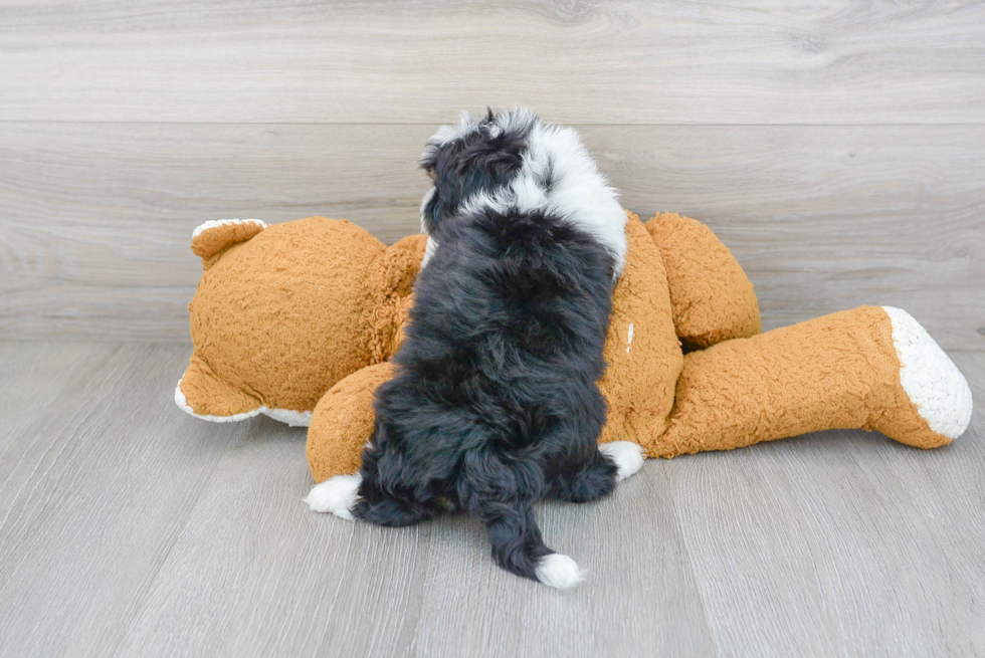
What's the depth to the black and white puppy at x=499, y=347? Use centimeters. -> About 79.1 cm.
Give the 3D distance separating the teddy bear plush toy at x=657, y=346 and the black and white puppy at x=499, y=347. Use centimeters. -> Around 18.4 cm, point to point.
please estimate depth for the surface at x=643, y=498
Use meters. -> Around 0.868 m.
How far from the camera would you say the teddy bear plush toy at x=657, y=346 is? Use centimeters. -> The teddy bear plush toy at x=657, y=346 sits about 90.9 cm away.
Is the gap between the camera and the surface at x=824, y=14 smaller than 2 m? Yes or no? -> yes
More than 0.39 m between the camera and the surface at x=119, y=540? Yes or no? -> yes
